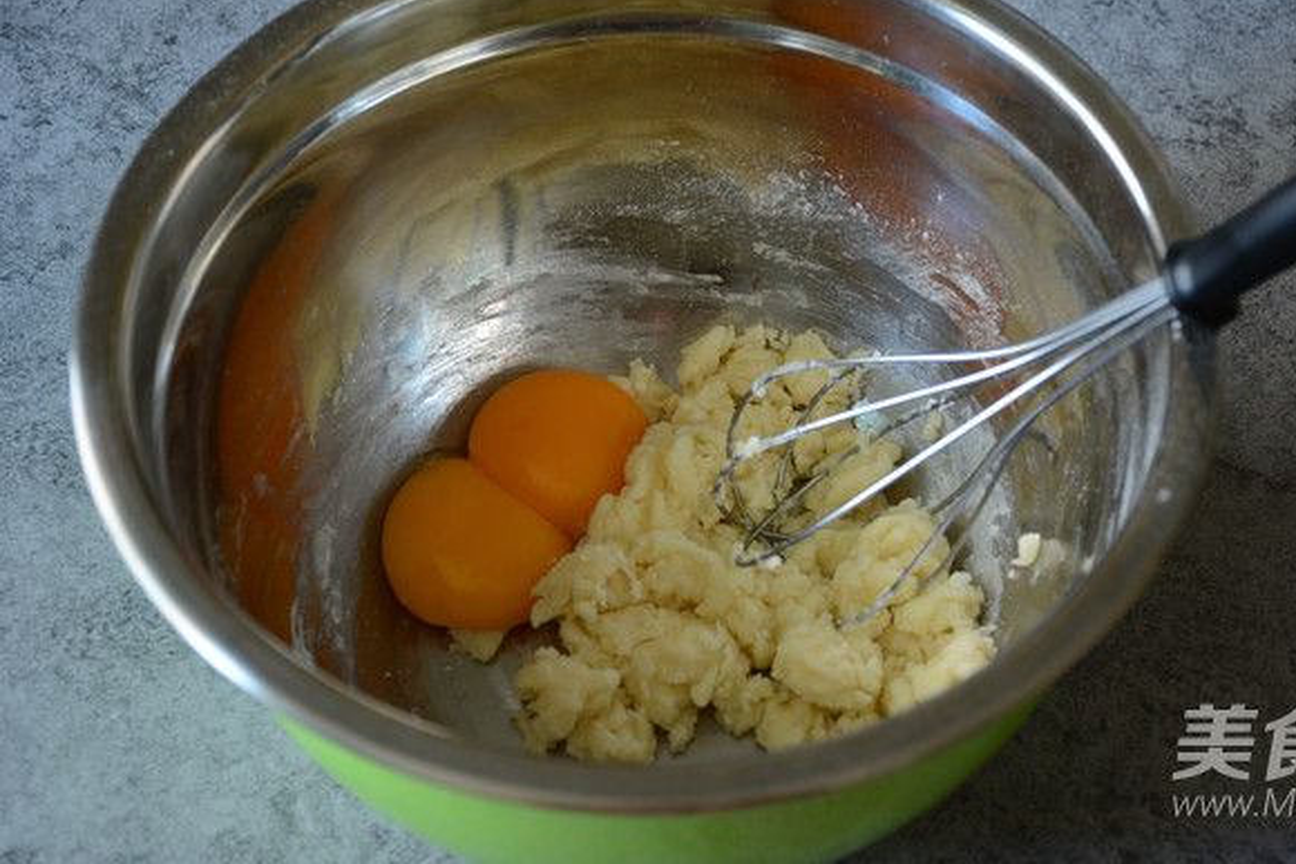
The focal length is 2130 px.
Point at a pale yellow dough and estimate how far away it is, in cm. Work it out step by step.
Pixel: (725, 612)
Edge pixels: (515, 684), (921, 510)
Apparent size = sqrt((921 - 515)^2 + (684 - 510)^2) = 442 px
True size ≈ 9.0 cm
Distance = focal length * true size / apparent size = 2130 * 9.0 / 442 = 43.4 cm
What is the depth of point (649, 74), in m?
0.458
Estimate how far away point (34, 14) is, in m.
0.551
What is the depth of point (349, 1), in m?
0.416
